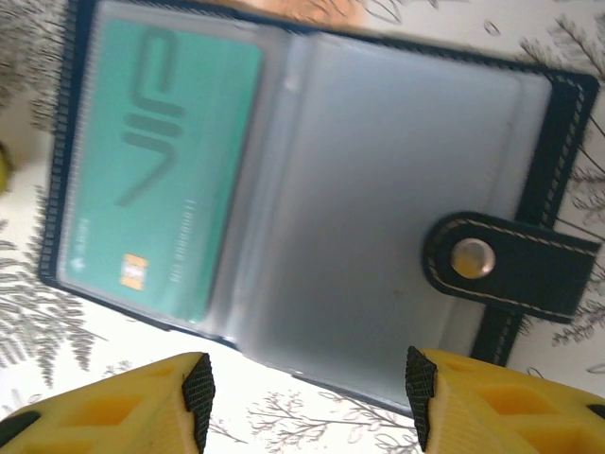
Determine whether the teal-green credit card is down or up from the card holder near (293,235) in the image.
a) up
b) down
a)
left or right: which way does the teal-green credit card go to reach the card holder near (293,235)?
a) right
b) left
a)
